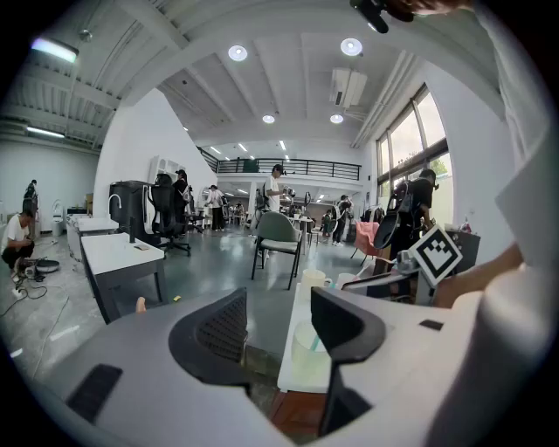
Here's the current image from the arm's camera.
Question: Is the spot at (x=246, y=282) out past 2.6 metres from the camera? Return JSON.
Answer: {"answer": false}

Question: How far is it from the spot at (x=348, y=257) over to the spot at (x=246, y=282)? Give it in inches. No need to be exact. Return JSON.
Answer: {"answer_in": 90}

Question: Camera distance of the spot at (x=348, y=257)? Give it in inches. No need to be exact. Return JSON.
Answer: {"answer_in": 104}

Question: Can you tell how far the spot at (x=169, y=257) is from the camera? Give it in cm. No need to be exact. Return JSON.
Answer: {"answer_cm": 159}

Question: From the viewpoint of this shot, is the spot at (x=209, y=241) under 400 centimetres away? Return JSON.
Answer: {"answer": true}

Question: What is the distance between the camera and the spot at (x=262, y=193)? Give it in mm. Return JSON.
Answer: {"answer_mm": 2393}

